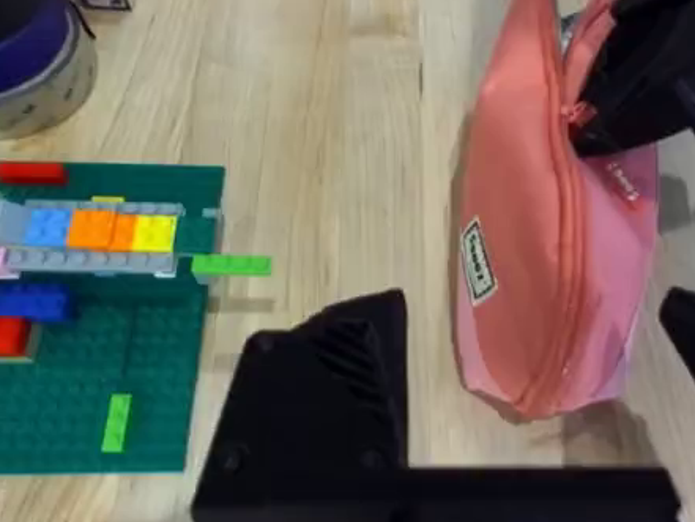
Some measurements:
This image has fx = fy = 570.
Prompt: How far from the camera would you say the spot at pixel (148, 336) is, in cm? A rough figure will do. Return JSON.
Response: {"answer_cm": 28}

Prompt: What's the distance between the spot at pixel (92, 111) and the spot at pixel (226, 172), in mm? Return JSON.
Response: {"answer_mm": 89}

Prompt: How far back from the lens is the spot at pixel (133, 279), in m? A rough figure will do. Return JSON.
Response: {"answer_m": 0.27}

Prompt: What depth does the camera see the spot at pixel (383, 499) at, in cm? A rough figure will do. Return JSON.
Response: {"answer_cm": 9}

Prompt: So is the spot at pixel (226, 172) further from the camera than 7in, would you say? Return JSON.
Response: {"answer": true}

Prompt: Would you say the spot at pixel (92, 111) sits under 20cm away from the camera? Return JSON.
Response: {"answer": false}

